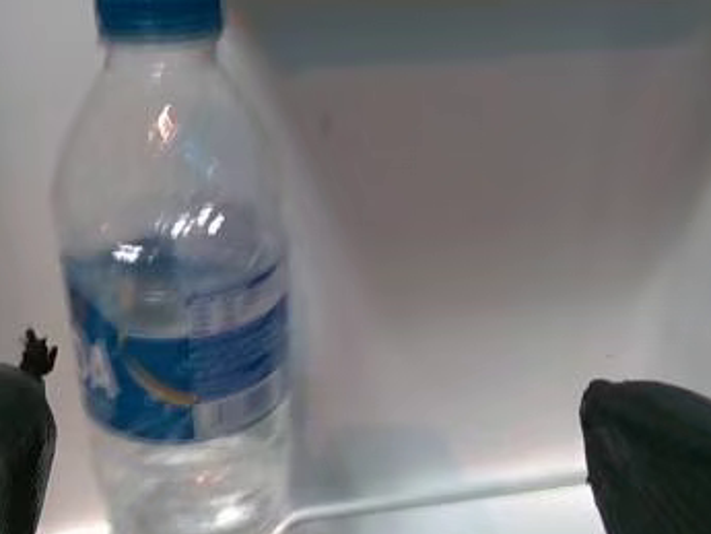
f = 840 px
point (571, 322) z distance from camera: 33.4 cm
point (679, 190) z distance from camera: 31.7 cm
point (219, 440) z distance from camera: 25.3 cm
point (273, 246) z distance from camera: 24.9 cm
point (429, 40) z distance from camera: 27.0 cm
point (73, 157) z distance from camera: 23.7 cm
